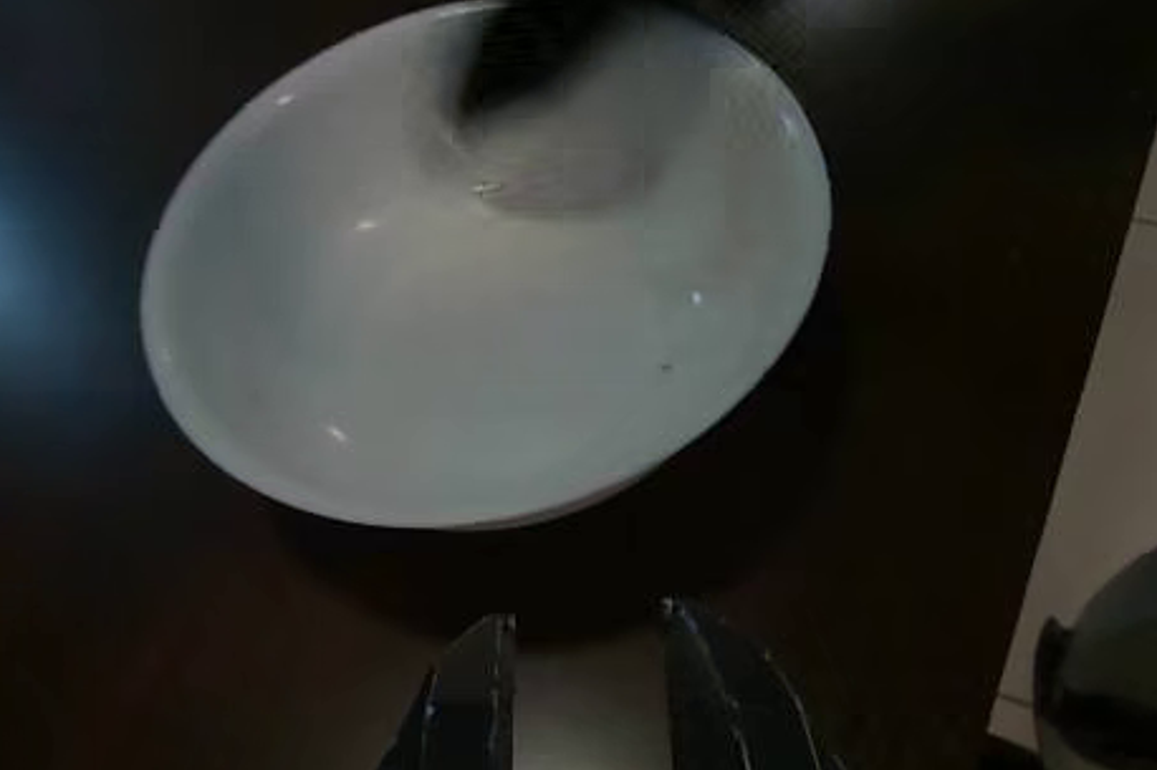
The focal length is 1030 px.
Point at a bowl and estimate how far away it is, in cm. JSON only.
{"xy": [418, 321], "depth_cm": 26.0}
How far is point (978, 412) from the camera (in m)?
0.229
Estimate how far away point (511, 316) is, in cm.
25.5
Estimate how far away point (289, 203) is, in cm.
26.1
